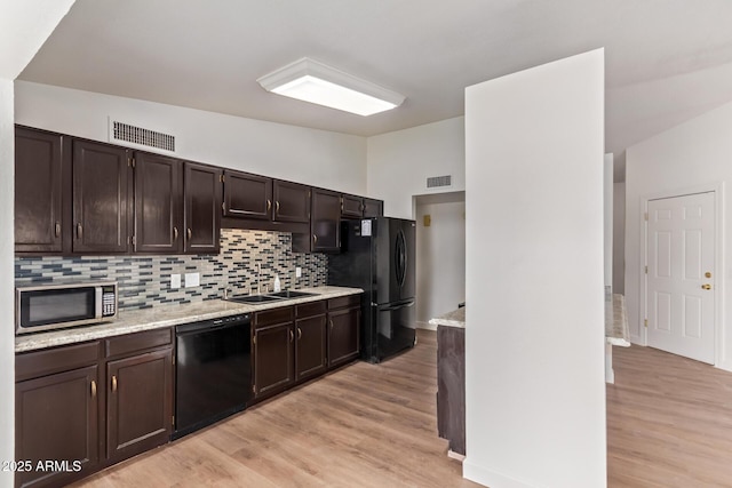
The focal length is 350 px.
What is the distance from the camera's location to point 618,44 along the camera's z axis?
2611 millimetres

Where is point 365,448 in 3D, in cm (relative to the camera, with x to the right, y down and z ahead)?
(0, 143, 246)

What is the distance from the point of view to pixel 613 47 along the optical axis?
2658mm

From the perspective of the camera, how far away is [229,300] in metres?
3.45

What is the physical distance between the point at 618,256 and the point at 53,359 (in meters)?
8.41

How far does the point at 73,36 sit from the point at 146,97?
3.03ft

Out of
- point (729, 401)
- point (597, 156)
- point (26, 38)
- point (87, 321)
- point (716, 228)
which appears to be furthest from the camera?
point (716, 228)

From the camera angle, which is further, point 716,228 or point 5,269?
point 716,228

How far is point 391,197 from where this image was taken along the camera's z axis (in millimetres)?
5422

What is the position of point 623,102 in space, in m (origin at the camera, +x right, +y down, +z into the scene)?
(2.74, -1.51, 3.75)

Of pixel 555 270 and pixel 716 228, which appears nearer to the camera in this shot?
pixel 555 270

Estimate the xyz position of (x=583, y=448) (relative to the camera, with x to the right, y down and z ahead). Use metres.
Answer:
(1.12, 1.05, 1.81)

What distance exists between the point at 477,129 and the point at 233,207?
87.4 inches

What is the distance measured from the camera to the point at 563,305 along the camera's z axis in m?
1.89

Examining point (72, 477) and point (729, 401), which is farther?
point (729, 401)

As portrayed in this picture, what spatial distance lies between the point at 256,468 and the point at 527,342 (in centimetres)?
184

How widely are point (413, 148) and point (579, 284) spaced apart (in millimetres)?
3751

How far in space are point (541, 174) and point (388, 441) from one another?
208 cm

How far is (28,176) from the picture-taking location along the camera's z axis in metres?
2.06

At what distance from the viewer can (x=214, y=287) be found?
3428 mm

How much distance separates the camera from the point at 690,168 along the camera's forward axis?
4.47 metres

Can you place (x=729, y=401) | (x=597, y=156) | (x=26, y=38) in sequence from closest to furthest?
(x=26, y=38)
(x=597, y=156)
(x=729, y=401)

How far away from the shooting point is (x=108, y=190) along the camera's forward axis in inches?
95.5
